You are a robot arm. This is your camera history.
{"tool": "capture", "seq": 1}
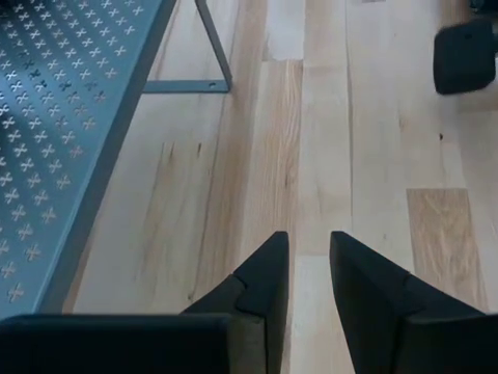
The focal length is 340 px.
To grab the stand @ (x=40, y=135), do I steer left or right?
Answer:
left
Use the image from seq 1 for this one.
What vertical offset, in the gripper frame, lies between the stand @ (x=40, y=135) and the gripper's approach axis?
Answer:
up 25 mm
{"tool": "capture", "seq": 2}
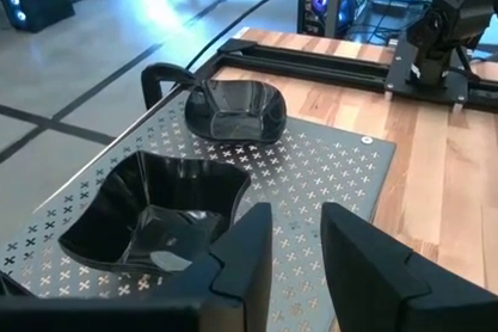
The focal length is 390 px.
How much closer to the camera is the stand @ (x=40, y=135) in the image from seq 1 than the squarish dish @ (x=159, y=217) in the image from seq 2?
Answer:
98 mm
